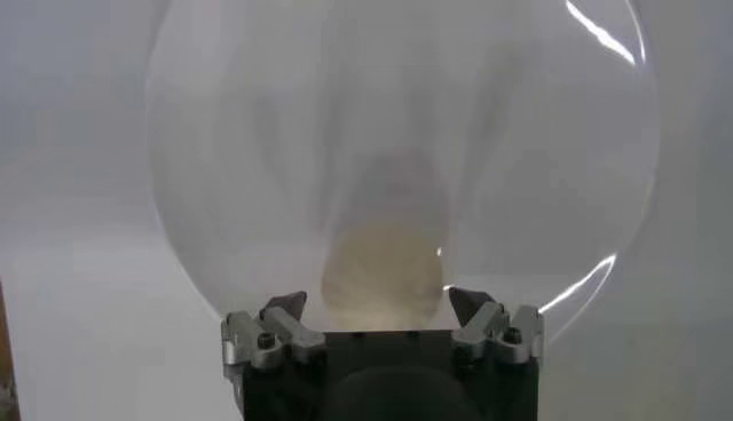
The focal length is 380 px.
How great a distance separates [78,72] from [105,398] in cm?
22.5

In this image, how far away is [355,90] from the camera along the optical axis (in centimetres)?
24.7

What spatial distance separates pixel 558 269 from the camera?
26.5 cm

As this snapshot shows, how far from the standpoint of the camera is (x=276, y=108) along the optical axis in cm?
24.4

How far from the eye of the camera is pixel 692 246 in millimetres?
273

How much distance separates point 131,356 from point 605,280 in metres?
0.339

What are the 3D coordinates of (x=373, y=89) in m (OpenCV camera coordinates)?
(0.003, -0.084, 0.248)

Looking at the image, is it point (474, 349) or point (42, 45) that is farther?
point (42, 45)

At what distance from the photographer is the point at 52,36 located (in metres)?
0.238

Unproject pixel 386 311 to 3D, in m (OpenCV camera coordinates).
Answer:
(0.012, 0.066, 0.262)

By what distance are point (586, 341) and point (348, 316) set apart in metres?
0.179

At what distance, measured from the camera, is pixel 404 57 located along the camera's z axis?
245 mm

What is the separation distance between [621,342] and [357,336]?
228mm

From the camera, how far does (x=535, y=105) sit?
25.1 centimetres

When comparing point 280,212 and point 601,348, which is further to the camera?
point 601,348

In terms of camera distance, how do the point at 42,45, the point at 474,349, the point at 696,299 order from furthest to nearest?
the point at 696,299
the point at 42,45
the point at 474,349

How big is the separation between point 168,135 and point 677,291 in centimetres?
36.8

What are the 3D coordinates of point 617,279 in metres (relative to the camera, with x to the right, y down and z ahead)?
(0.182, 0.046, 0.274)

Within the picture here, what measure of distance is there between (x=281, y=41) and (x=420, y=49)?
0.294ft

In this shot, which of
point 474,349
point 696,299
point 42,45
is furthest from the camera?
point 696,299

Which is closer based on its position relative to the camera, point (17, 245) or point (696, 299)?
point (17, 245)

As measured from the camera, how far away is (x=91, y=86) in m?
0.243

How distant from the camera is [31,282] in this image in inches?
10.03
